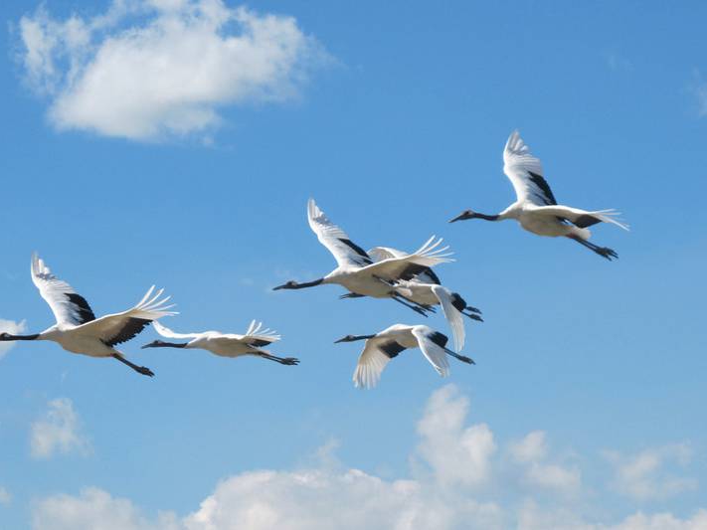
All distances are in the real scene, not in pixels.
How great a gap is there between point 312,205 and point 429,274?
376 cm

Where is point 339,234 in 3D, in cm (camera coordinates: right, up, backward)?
(-34, 75, -3362)

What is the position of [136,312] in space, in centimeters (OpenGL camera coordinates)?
(-392, -86, -2504)

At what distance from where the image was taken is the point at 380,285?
30430 mm

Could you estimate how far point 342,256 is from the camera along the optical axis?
32.4 m

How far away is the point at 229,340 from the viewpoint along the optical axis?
29.2m

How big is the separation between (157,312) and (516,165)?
11.1 meters

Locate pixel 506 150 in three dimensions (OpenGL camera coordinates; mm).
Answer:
(3620, 2703, -32852)

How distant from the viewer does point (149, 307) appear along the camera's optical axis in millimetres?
24792

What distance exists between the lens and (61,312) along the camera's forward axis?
29.3m

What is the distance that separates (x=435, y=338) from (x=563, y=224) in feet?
13.6

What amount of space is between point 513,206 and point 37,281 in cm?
1080

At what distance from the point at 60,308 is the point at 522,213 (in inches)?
409

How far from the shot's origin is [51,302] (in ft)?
97.8

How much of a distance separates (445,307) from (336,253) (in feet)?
13.2

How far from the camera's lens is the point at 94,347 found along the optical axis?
91.3ft

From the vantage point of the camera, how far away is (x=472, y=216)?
3334cm

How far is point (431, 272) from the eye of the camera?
3286 cm
